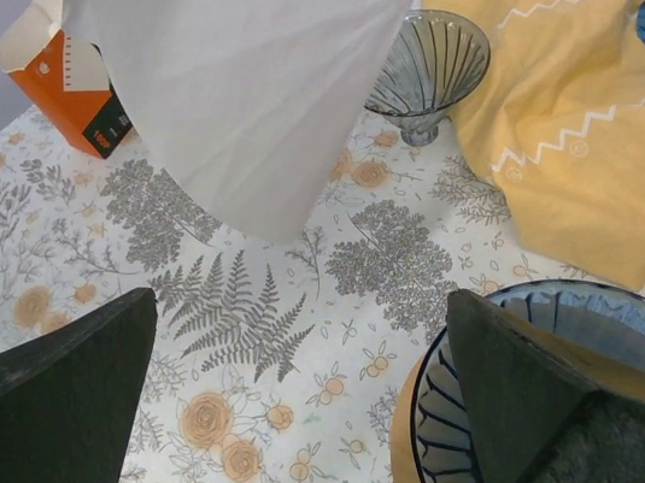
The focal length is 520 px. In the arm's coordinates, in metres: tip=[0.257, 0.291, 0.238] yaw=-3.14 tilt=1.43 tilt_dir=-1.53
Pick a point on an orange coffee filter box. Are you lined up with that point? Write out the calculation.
Orange coffee filter box: pixel (54, 66)
Spot straight below the gripper: (400, 444)
Error right in the picture ~ -0.263 m
Error up in the picture ~ 0.311 m
Picture right, in the arm's axes = (cos(yaw), sin(yaw)) = (cos(-3.14), sin(-3.14)) = (-1.000, -0.002)
Picture up, in the arm's axes = (-sin(yaw), cos(yaw)) = (0.002, -1.000)
Move = error right * picture right + error up * picture up = -0.263 * (-1.000, -0.002) + 0.311 * (0.002, -1.000) = (0.264, -0.310) m
Target = tip + move = (0.257, 0.291) + (0.264, -0.310) = (0.521, -0.019) m
Distance to move = sqrt(0.264**2 + (-0.310)**2) = 0.407 m
Lined up (within 0.02 m)? 0.407 >= 0.02, so no
